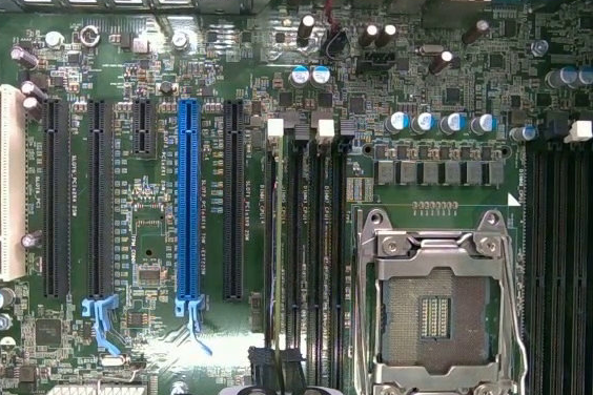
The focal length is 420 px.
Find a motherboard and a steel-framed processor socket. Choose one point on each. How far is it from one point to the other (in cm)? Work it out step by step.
Motherboard: pixel (151, 203), depth ≈ 19.4 cm
Steel-framed processor socket: pixel (435, 307), depth ≈ 19.4 cm
Offset across the image ≈ 14.2 cm
Depth offset = 19.4 - 19.4 = 0.0 cm
Straight-line distance = sqrt(offset across the image^2 + depth offset^2) = sqrt(14.2^2 + 0.0^2) = 14.2 cm
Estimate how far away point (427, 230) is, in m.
0.196
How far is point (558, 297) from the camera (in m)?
0.196
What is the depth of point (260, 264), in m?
0.195
